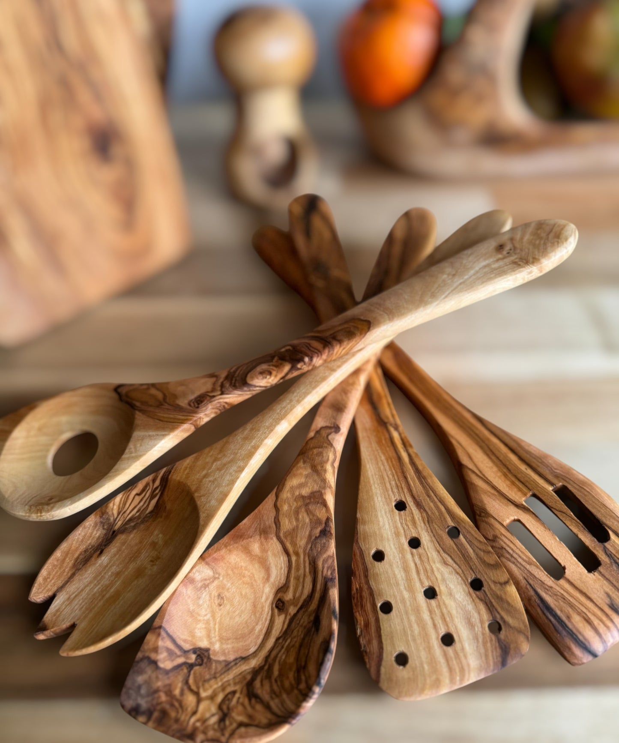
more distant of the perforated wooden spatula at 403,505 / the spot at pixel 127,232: The spot at pixel 127,232.
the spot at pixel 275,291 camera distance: 22.0 inches.
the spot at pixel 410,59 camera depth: 23.1 inches.
